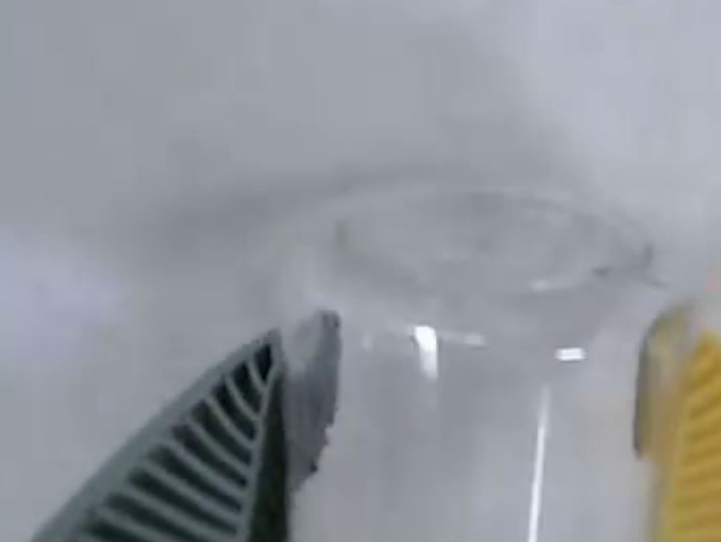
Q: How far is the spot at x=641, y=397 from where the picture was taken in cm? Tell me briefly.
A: Somewhere near 10.9cm.
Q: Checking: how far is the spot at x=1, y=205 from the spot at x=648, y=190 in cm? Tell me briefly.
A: About 9.0cm, straight-line.
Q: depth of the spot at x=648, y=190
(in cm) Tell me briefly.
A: Close to 12.8cm.
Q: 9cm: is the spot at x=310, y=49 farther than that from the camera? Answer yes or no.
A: yes
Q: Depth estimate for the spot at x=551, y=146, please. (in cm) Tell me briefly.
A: It's 12.6cm away.
